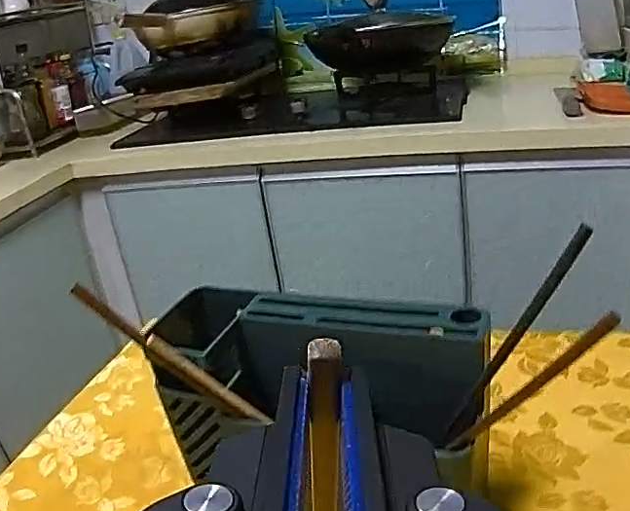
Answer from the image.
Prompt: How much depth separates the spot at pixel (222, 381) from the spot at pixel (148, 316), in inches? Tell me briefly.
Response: Estimated 38 inches.

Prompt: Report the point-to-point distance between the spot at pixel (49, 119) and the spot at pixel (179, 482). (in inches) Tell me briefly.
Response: ~50 inches

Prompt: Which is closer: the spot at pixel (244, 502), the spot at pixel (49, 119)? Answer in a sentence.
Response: The spot at pixel (244, 502) is closer.

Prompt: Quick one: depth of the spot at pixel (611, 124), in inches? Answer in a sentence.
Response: I'd estimate 35 inches.

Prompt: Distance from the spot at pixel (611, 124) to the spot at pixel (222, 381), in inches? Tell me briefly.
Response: Around 32 inches, point to point.

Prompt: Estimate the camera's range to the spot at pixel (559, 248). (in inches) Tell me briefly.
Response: Looks like 39 inches.

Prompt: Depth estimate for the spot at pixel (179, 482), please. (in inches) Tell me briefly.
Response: Looks like 18 inches.

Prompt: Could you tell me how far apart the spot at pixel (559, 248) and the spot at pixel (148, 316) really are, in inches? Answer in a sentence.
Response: That's roughly 35 inches.

